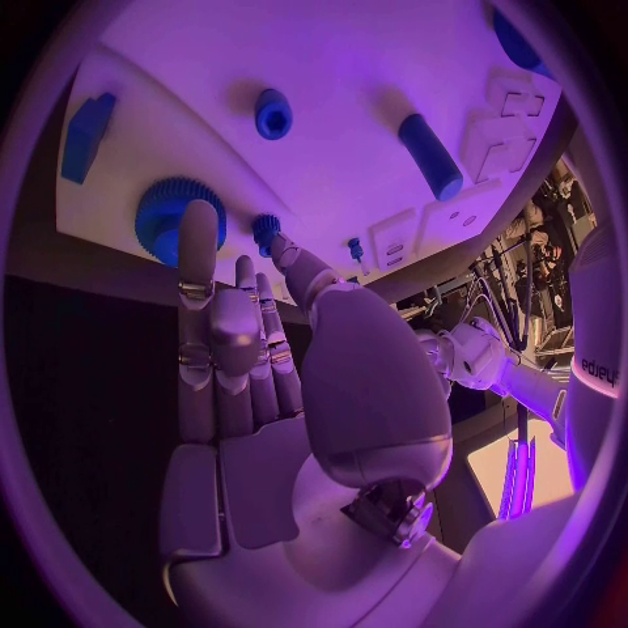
Prompt: The spot at pixel (376, 228) and the spot at pixel (234, 244): which one is nearer to the camera?
Response: Weighing the spot at pixel (376, 228) against the spot at pixel (234, 244) for camera distance, the nearer is the spot at pixel (234, 244).

Prompt: Give the depth of the spot at pixel (414, 155) relative to the camera. A rough figure will do.
Response: The distance between the camera and the spot at pixel (414, 155) comes out to 0.07 m.

Prompt: At what distance from the camera does the spot at pixel (207, 174) appear? A rough figure will do.
Response: The distance from the camera to the spot at pixel (207, 174) is 0.08 m.

